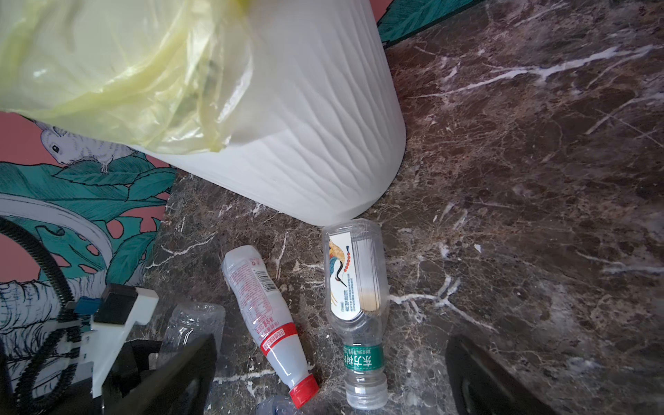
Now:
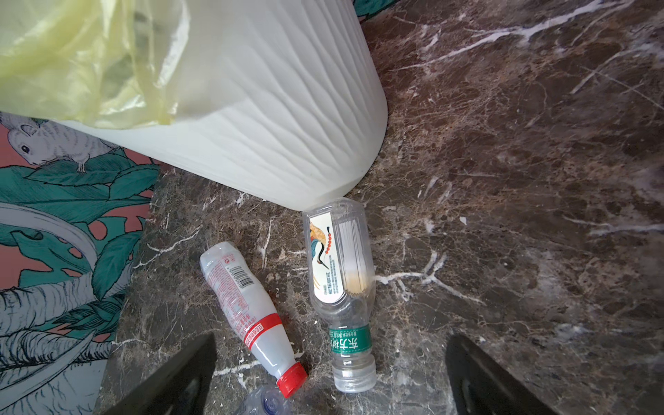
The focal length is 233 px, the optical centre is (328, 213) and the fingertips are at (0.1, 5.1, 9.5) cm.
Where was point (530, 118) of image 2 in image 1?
[545, 154]
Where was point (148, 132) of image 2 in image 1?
[194, 154]
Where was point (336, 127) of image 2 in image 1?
[361, 154]
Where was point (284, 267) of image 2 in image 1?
[298, 279]
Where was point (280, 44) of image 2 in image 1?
[321, 83]
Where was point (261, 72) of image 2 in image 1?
[302, 107]
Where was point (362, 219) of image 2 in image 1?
[378, 239]
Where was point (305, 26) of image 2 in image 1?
[343, 67]
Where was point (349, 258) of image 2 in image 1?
[366, 277]
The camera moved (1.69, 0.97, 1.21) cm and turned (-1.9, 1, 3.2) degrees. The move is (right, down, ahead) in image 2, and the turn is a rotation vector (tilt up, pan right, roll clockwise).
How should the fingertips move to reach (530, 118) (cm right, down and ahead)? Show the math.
In image 1: (545, 154)
Lens distortion: small, but non-square pixels can throw off triangulation
Depth ≈ 21.7 cm
Right of the camera ≈ 18.8 cm
Down from the camera ≈ -8.3 cm
From the fingertips = (right, down, depth) − fingertips = (18.8, -8.3, 21.7) − (0.1, 5.1, 9.5) = (18.7, -13.4, 12.2) cm
Between the fingers? no
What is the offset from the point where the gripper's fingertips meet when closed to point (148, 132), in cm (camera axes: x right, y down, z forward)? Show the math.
In image 1: (194, 154)
Lens distortion: small
Corrected for the turn = (194, 154) rotated by (1.9, -1, -3.2) degrees = (184, 153)
Shift in x = 184 − 148 = 36 px
Pixels from centre = 184 − 328 = -144 px
Depth = (focal length × move right − pixels from centre × move ahead) / shift = (233 × 1.69 − (-144) × 1.21) / 36 = (393.77 − (-174.24)) / 36 = 568.01 / 36 = 15.8 cm
Right of the camera ≈ -12.3 cm
Down from the camera ≈ -5.1 cm
From the fingertips = (right, down, depth) − fingertips = (-12.3, -5.1, 15.8) − (0.1, 5.1, 9.5) = (-12.4, -10.2, 6.3) cm
Between the fingers? no
